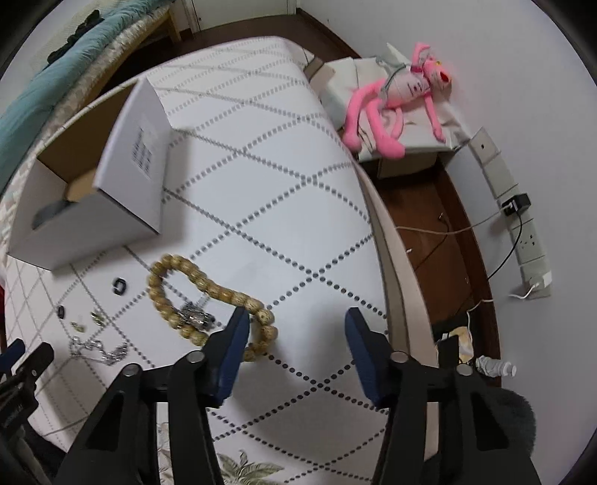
The camera is separated from the point at <434, 280> by 22 inches.
The estimated distance from the point at <338, 241> to the point at <136, 137> is 6 inches.
Depth-wise, of the point at <211, 140> and the point at <458, 225>, the nearer is the point at <211, 140>.
The distance between the lens and the point at <136, 137> is 5 inches.
The depth of the point at <362, 98> is 19 inches.
In this image, the depth of the point at <338, 241> is roughly 6 inches.
The distance between the lens and the point at <290, 297> is 5 inches.
